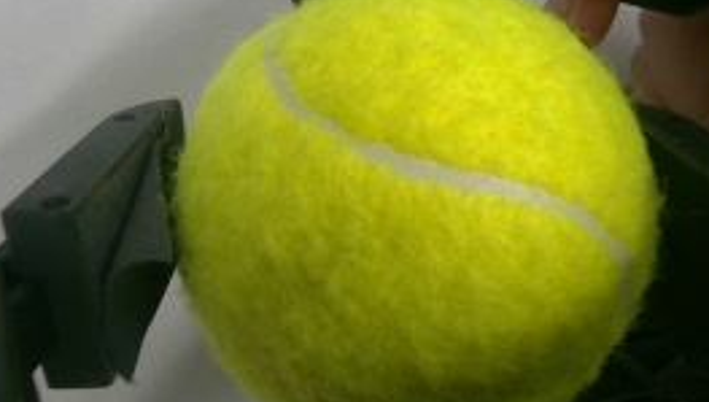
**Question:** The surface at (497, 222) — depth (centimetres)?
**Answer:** 5.7 cm, roughly.

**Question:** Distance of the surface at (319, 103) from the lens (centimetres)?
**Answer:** It's about 6.1 cm away.

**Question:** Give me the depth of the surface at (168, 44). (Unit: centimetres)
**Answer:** Looks like 14.0 cm.

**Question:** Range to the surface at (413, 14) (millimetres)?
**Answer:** Roughly 63 mm from the viewpoint.

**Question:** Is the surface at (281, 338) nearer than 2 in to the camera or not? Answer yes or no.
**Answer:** no

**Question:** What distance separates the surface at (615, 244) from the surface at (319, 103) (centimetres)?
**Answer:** 3.4 cm or so.

